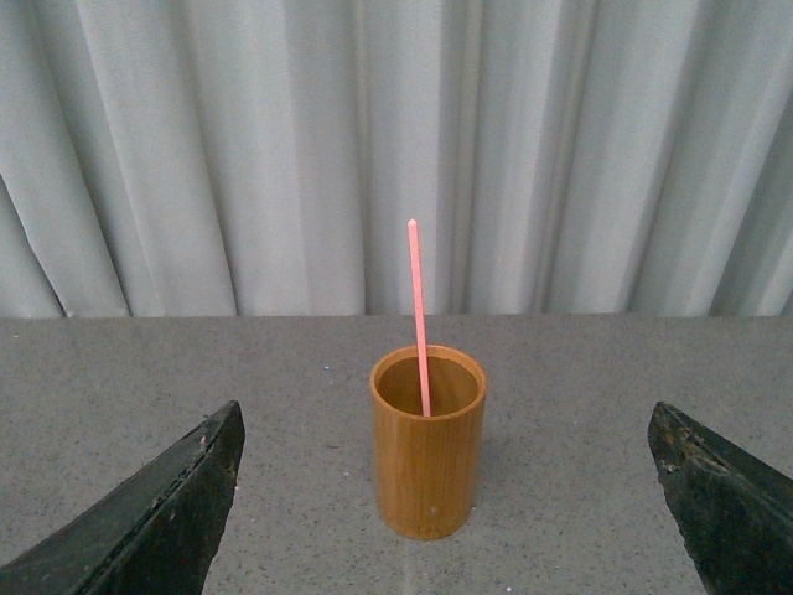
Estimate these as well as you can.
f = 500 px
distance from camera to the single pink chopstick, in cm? 37.7 cm.
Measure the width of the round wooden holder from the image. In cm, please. 7.4 cm.
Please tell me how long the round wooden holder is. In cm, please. 15.0 cm.
